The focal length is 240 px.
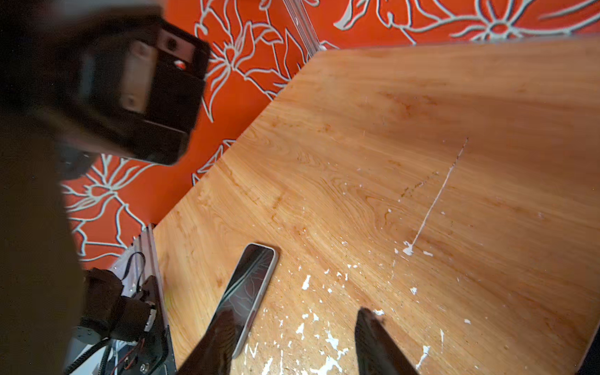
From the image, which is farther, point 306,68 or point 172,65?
point 306,68

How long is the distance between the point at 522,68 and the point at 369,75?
26.5 centimetres

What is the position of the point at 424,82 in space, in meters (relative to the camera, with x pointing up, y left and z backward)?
(0.178, -0.225, -0.434)

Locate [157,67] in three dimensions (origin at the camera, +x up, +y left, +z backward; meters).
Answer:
(0.054, 0.068, -0.111)

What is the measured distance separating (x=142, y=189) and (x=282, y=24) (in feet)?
2.003

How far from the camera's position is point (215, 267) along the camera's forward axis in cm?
44.7

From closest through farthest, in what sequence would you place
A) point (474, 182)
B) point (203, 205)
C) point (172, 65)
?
point (172, 65) → point (474, 182) → point (203, 205)

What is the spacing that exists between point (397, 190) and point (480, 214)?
0.098m

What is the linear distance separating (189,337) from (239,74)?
24.62 inches

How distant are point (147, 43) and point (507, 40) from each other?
0.526 meters

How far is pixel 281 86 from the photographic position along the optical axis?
0.787m

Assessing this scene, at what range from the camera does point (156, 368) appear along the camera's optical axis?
38.4cm

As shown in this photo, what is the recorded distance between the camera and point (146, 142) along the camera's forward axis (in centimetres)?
11.5

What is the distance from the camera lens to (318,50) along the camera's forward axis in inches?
30.56

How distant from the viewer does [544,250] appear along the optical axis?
0.746 feet

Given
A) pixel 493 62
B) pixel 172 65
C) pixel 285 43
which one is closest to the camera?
pixel 172 65

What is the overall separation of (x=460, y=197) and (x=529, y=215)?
6.2 cm

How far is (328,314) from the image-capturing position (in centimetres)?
29.6

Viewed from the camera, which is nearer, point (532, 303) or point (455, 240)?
point (532, 303)

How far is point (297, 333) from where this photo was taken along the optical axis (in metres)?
0.303

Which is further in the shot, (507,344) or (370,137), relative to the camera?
(370,137)

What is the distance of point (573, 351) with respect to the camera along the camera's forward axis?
188mm

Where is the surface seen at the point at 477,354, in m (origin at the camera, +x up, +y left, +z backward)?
(-0.137, -0.155, -0.212)
